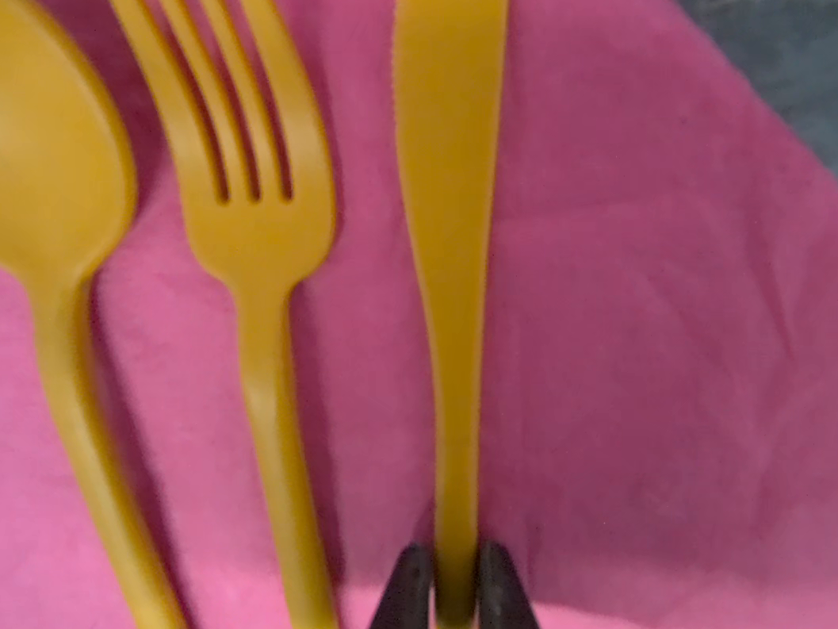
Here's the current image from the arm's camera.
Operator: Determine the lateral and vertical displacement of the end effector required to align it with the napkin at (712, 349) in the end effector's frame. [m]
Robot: Lining the jaws up with the napkin at (712, 349) requires a translation of 0.040m right and 0.042m up.
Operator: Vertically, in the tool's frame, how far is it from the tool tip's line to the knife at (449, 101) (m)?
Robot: Measured in the wrist cam image, the knife at (449, 101)'s vertical distance from the end effector's aim line is 0.075m up.
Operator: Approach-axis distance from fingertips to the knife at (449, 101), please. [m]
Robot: The forward offset of the knife at (449, 101) from the gripper's fingertips along the tool axis is 0.008m.
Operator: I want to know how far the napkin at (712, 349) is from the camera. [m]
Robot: Relative to the camera, the napkin at (712, 349) sits at a depth of 0.079m.
